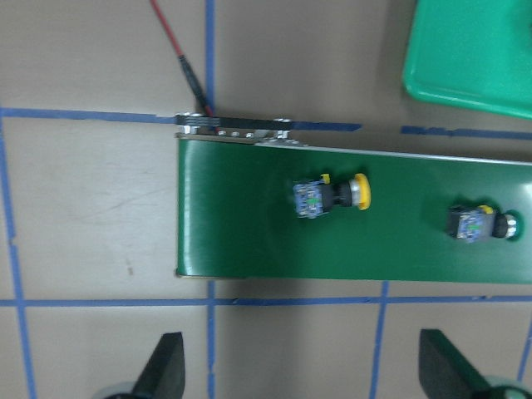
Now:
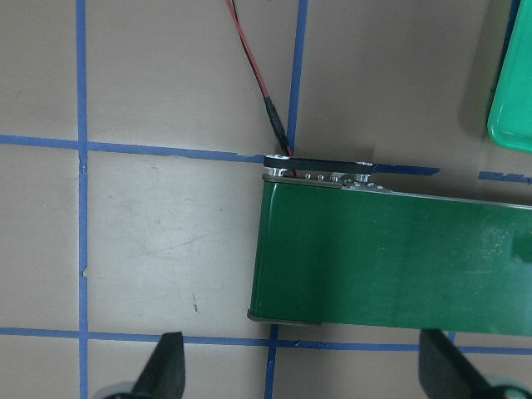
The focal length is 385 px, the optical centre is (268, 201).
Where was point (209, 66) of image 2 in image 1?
[120, 25]
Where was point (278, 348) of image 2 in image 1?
[216, 307]
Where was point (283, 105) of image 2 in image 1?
[200, 65]
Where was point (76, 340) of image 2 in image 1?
[13, 308]
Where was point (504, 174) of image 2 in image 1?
[426, 128]
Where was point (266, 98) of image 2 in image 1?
[180, 56]
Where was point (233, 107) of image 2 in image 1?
[148, 67]
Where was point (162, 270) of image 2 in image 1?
[92, 236]
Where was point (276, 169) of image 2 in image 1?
[189, 127]
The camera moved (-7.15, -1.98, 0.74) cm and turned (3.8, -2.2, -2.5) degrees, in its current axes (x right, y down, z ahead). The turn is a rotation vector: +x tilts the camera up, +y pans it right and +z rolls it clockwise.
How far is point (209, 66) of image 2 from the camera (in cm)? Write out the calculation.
In image 1: (120, 25)
Lens distortion: small
Corrected for the turn = (120, 25) rotated by (-3.8, 2.2, 2.5) degrees = (147, 51)
Parallax in x = 147 - 209 = -62 px
Pixels from centre = 147 - 268 = -121 px
Depth = (focal length * move right - pixels from centre * move ahead) / parallax = (385 * (-7.15) - (-121) * 0.74) / (-62) = (-2752.75 - (-89.54)) / (-62) = -2663.21 / (-62) = 43.0 cm
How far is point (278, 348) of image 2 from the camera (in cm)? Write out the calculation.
In image 1: (216, 307)
Lens distortion: small
Corrected for the turn = (216, 307) rotated by (-3.8, 2.2, 2.5) degrees = (225, 332)
Parallax in x = 225 - 278 = -53 px
Pixels from centre = 225 - 268 = -43 px
Depth = (focal length * move right - pixels from centre * move ahead) / parallax = (385 * (-7.15) - (-43) * 0.74) / (-53) = (-2752.75 - (-31.82)) / (-53) = -2720.93 / (-53) = 51.3 cm
